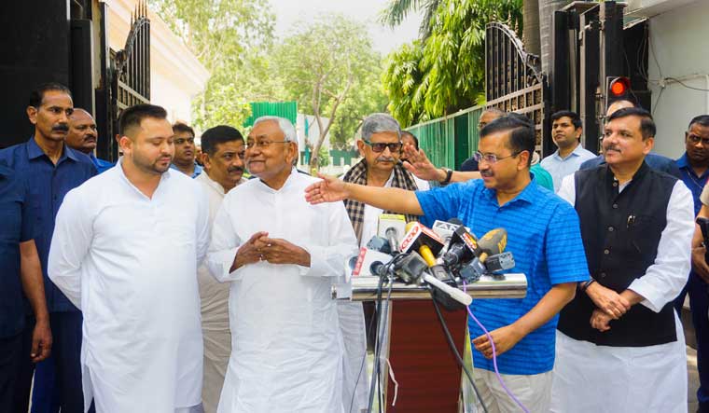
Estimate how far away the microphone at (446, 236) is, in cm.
260.4
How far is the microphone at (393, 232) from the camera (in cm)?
275.4
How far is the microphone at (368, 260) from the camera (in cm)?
252.0
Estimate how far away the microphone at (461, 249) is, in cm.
247.5
